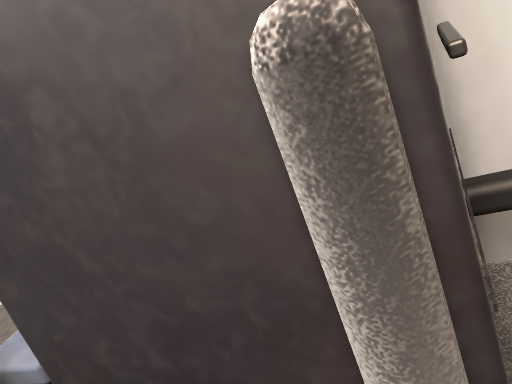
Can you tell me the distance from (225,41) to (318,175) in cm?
11.1

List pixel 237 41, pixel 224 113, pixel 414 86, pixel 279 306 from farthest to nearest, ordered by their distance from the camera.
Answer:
1. pixel 279 306
2. pixel 224 113
3. pixel 237 41
4. pixel 414 86

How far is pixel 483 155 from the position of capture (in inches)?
34.10

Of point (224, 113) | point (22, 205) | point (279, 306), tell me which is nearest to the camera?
point (224, 113)

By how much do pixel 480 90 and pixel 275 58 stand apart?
68.6 centimetres

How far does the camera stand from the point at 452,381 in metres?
0.344

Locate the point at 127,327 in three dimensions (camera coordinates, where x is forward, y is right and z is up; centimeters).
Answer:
(45.6, -13.1, -13.8)

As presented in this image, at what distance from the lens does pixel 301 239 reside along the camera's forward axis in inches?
13.80

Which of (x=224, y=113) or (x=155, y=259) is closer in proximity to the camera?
(x=224, y=113)

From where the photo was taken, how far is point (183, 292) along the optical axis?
412 millimetres

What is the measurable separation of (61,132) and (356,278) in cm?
26.8

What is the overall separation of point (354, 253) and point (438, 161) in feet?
0.271

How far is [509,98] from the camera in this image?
2.665 ft

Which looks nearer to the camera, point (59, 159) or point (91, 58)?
point (91, 58)

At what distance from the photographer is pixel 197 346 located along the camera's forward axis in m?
0.437

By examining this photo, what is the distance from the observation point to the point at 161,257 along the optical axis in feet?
1.322

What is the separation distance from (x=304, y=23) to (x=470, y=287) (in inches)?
8.67

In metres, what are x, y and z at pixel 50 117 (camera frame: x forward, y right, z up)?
(0.376, -0.173, 0.063)

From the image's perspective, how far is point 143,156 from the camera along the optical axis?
1.192 ft

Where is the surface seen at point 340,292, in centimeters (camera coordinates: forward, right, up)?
(33.7, 6.4, -7.6)

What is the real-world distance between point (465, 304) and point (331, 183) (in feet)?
0.470

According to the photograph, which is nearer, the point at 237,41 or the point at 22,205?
the point at 237,41

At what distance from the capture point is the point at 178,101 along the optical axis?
33.3cm
